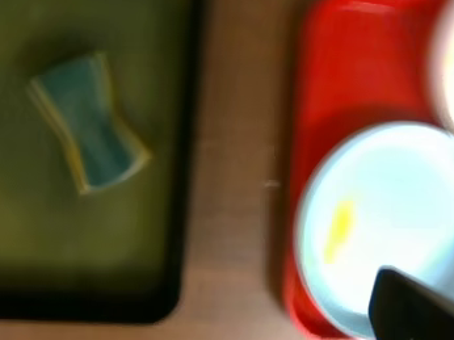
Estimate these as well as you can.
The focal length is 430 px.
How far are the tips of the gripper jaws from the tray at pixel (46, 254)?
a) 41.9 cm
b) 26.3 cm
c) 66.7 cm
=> b
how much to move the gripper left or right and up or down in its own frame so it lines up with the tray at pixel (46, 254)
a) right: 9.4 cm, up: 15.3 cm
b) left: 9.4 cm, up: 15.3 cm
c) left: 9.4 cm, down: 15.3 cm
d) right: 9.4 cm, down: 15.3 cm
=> c
